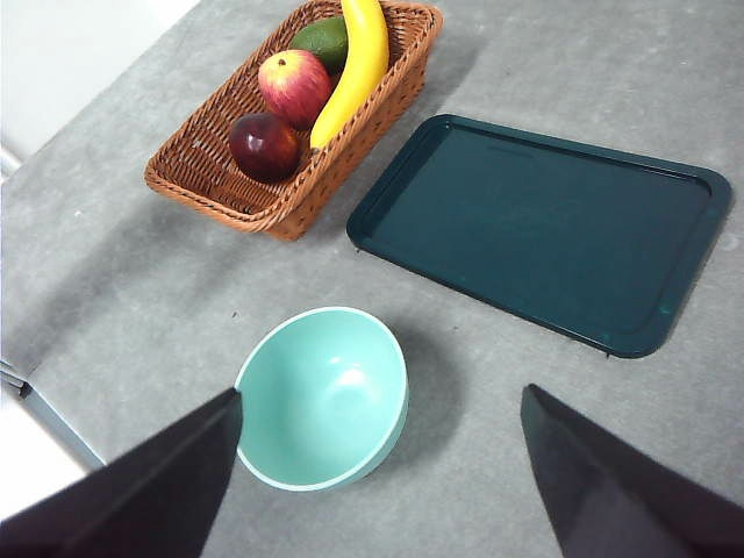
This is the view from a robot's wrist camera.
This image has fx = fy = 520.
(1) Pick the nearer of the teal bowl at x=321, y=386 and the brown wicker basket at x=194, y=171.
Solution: The teal bowl.
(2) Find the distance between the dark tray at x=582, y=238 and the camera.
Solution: Approximately 39.0 cm.
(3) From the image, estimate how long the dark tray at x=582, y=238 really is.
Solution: Approximately 26.8 cm.
